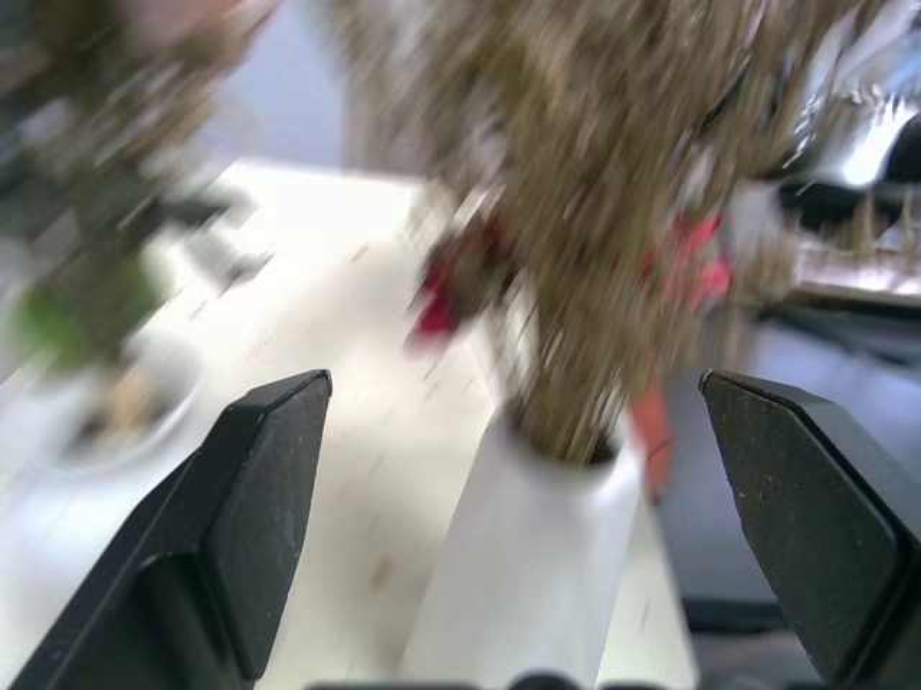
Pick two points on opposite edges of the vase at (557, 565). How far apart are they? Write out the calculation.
True size ~ 5.7 cm
Opposite edges: (445, 537), (619, 581)
Size in the image = sqrt((619 - 445)**2 + (581 - 537)**2) = 179 px
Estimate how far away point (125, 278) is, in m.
0.171
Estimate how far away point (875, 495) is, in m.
0.063
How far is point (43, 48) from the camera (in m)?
0.130
